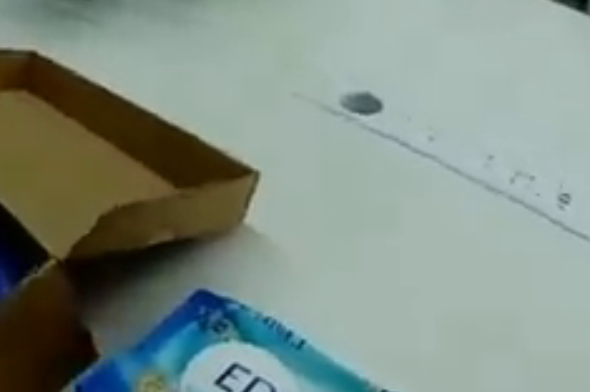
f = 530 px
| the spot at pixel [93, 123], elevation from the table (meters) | 0.024 |
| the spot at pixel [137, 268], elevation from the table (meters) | 0.000 |
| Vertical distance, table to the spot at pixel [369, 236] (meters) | 0.000 |
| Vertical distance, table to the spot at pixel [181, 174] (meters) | 0.024 |
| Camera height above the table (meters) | 0.275 |
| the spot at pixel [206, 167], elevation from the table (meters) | 0.036 |
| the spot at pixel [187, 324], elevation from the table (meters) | 0.037 |
